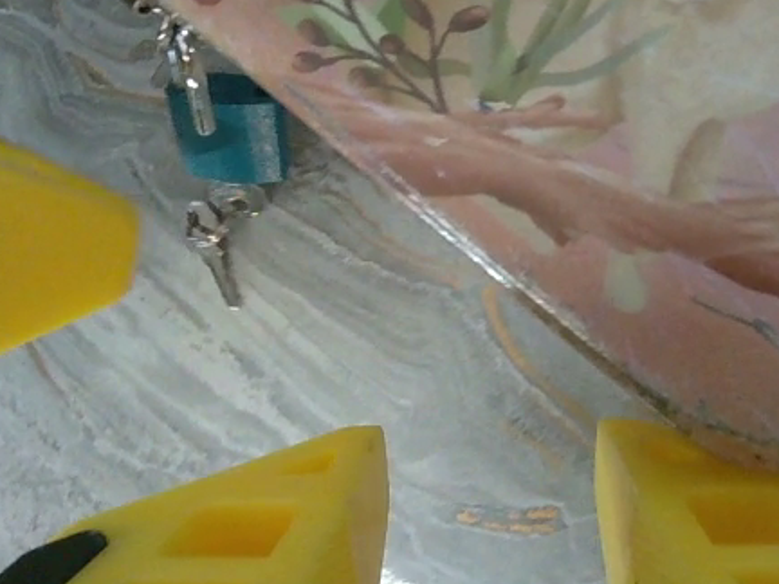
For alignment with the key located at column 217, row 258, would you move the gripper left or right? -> left
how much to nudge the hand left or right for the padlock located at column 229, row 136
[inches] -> left 2.4 in
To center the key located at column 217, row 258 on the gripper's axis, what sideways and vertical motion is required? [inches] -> left 2.8 in; down 0.9 in
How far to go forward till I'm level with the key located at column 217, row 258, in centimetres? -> 8.9 cm
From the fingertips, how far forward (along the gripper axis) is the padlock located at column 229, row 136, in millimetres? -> 88 mm
